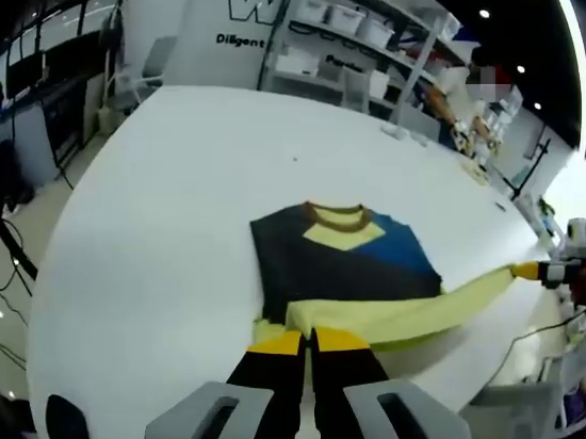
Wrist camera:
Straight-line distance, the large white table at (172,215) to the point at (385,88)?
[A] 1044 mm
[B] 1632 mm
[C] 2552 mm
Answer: [C] 2552 mm
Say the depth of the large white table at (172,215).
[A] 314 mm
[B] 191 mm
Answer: [A] 314 mm
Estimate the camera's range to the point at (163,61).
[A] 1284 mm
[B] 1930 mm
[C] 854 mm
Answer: [A] 1284 mm
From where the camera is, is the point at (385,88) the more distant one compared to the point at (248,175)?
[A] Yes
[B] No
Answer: [A] Yes
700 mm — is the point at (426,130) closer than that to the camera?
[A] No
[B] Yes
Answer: [A] No
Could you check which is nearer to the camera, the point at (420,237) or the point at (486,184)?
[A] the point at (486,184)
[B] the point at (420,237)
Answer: [B] the point at (420,237)
